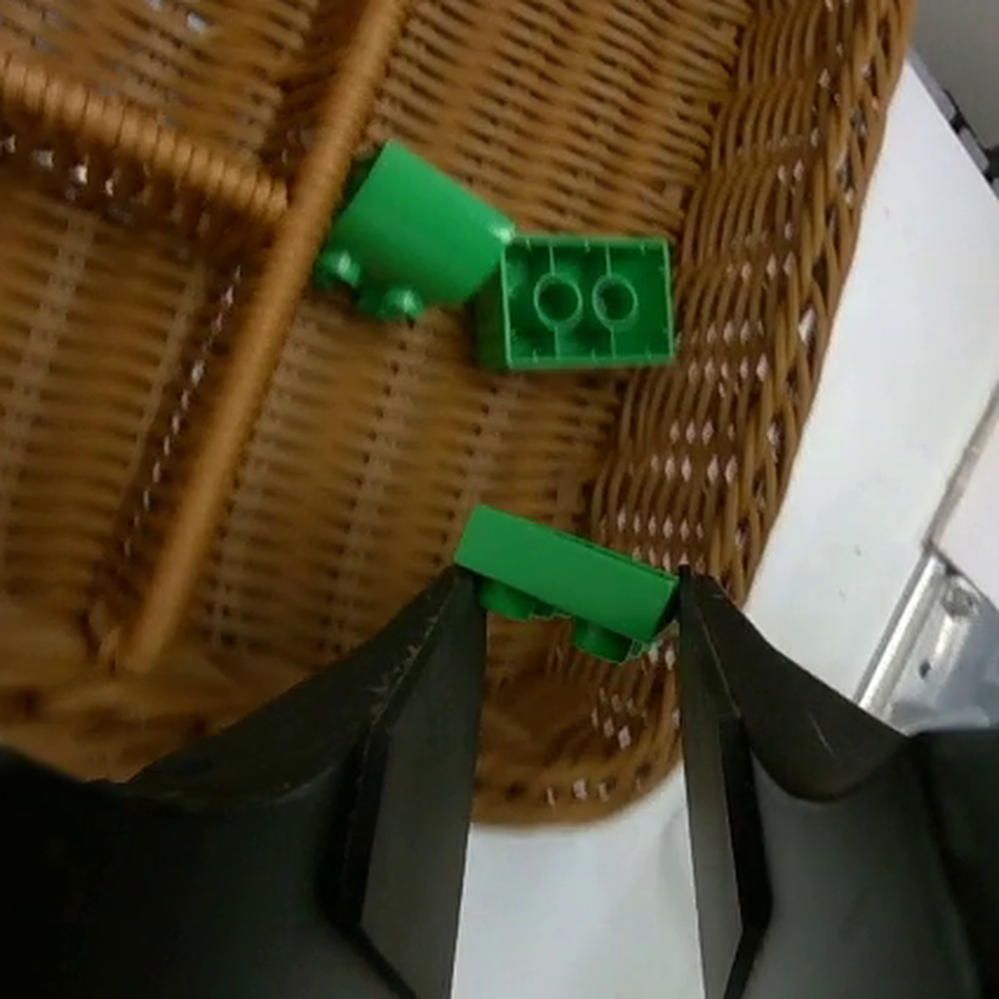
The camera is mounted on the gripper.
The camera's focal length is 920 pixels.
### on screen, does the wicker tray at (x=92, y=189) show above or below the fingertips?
above

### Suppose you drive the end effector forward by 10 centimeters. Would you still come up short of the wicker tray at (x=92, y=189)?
no

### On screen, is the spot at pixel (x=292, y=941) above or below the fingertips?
below

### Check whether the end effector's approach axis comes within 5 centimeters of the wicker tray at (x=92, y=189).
no

